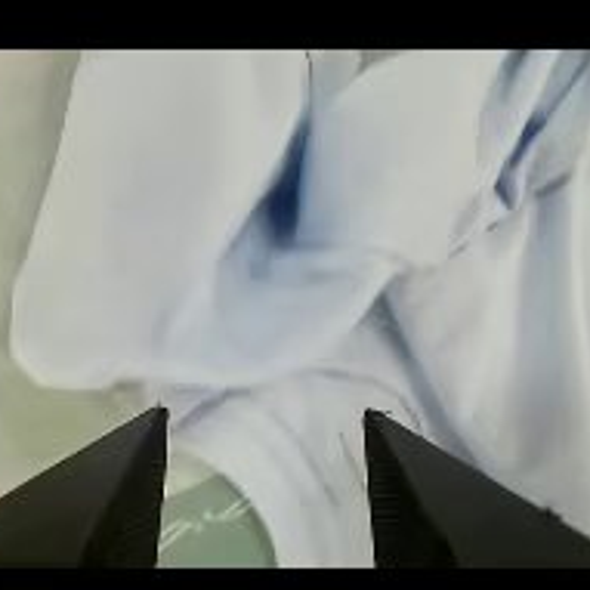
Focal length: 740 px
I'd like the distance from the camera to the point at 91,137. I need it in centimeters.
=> approximately 23.6 centimeters
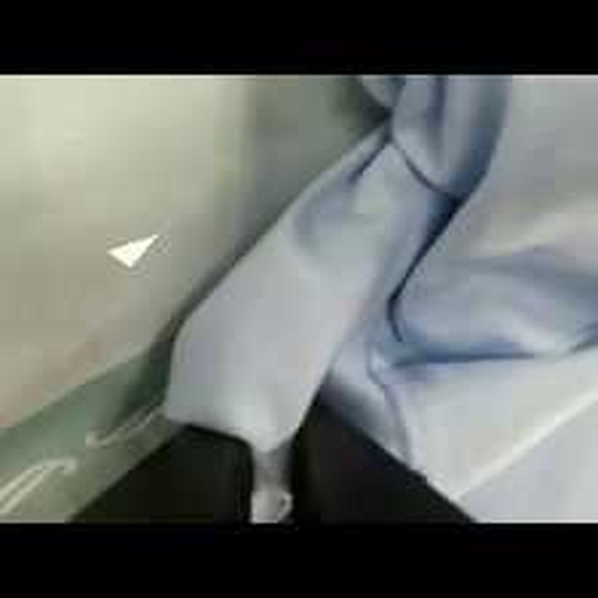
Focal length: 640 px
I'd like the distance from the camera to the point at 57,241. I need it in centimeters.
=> approximately 10.5 centimeters
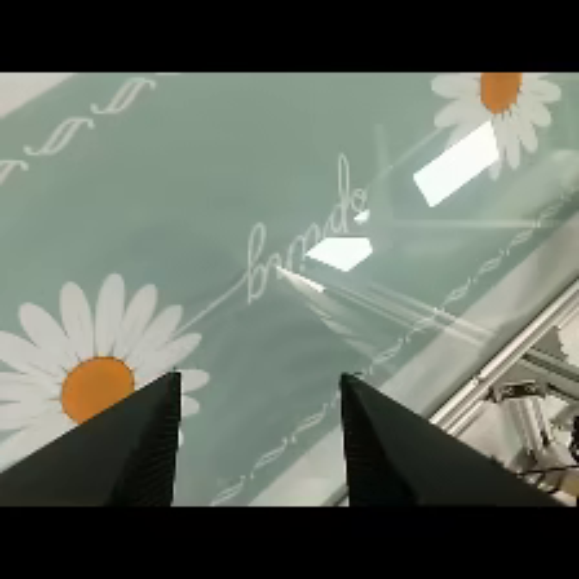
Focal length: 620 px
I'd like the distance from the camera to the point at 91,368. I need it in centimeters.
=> approximately 31.3 centimeters
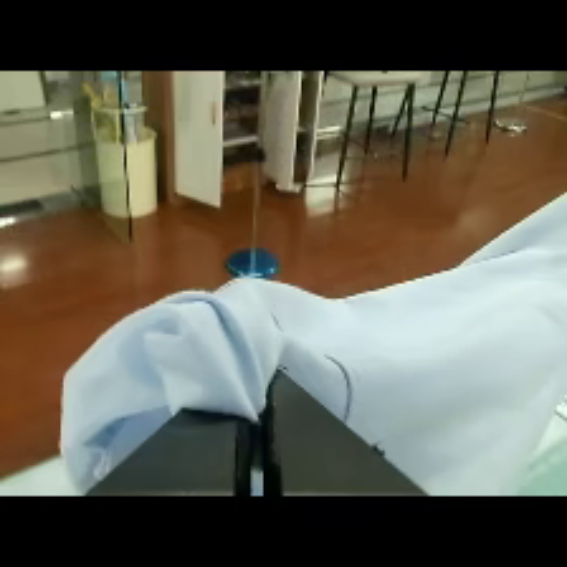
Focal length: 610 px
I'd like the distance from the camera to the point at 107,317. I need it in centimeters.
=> approximately 192.8 centimeters
